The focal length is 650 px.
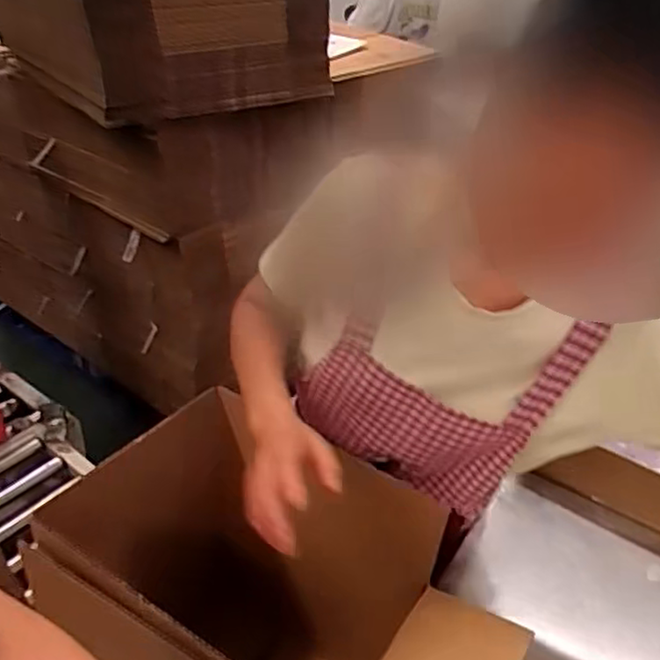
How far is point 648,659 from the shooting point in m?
0.762

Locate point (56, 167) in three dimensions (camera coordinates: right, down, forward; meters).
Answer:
(-0.720, -0.430, 1.760)

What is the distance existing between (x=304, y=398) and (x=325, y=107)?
42.11 inches

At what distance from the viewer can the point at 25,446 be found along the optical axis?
143.7cm

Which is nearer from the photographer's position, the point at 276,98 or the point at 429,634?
the point at 429,634

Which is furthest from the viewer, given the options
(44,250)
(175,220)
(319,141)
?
(44,250)

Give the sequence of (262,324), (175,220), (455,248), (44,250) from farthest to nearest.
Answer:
(44,250) → (175,220) → (262,324) → (455,248)

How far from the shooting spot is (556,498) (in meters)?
0.977

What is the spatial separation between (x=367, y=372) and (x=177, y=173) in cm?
96.3

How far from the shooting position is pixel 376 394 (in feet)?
2.298

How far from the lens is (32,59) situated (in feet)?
5.077

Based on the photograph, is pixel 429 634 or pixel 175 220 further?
pixel 175 220

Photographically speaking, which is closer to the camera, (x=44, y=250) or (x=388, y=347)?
(x=388, y=347)

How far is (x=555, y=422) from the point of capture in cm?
67.5

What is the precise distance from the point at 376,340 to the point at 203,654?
1.087ft

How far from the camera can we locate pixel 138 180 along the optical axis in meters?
1.545

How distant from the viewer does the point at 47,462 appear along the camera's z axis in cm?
140.8

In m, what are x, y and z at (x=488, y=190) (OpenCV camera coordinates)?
(0.146, -0.128, 0.588)

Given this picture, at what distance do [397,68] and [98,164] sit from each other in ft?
3.132

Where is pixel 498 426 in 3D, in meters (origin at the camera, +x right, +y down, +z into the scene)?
(0.181, 0.104, 0.685)

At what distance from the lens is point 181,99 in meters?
1.395

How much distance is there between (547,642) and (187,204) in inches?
45.69

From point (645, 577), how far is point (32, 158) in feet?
5.626
